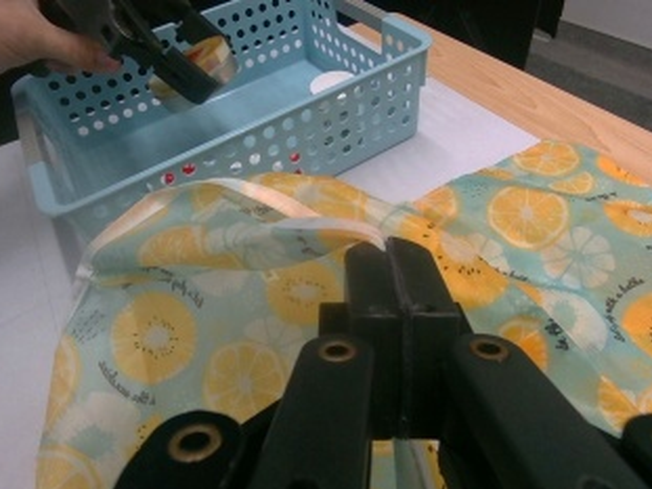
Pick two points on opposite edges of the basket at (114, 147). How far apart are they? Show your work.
True size ≈ 29.1 cm
Opposite edges: (26, 157), (427, 49)
Apparent size = sqrt((427 - 26)^2 + (157 - 49)^2) = 415 px
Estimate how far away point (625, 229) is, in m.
0.282
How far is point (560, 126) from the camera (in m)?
0.420
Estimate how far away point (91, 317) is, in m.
0.189
